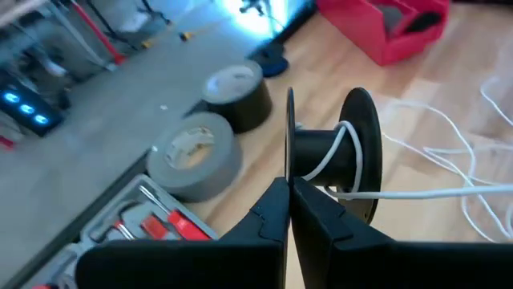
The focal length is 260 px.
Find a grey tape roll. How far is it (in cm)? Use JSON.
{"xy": [193, 181], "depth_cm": 34.5}
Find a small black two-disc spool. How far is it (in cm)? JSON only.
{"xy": [309, 143], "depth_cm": 12.8}
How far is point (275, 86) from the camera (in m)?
0.498
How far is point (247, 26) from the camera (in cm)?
252.8
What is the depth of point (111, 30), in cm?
289.3
